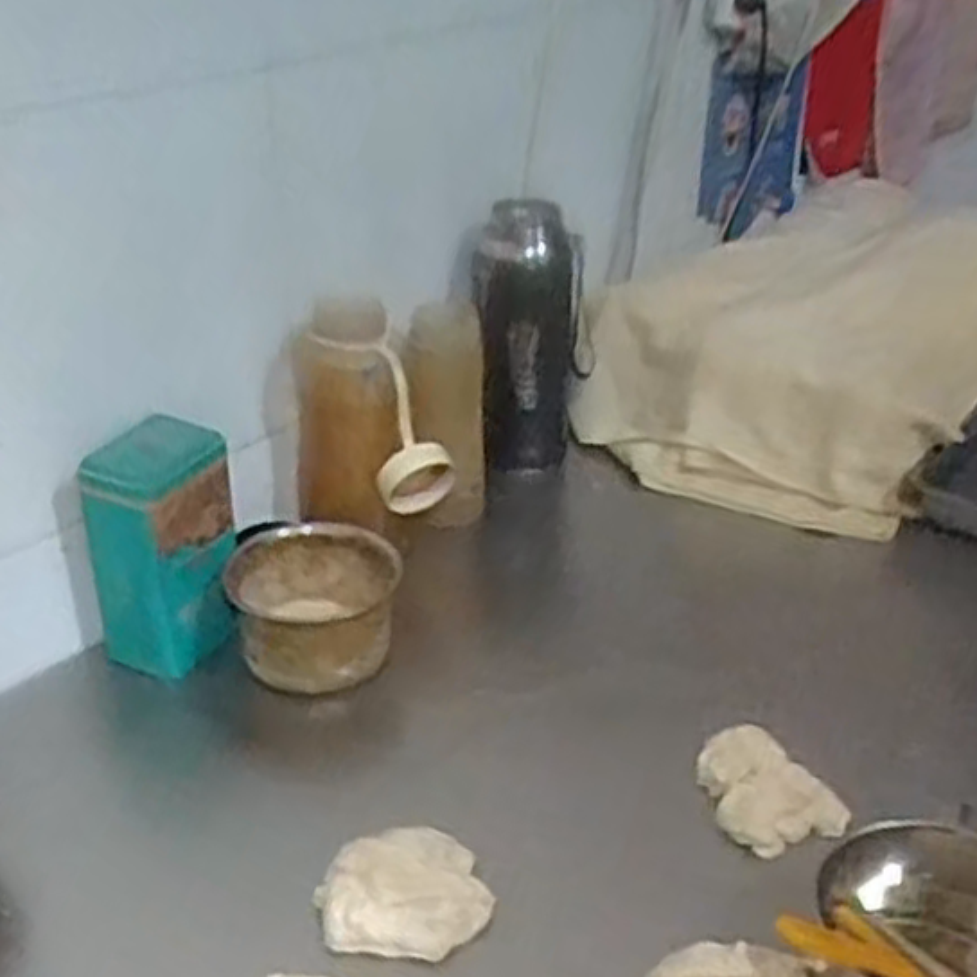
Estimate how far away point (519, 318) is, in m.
0.978
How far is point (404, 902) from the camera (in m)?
0.710
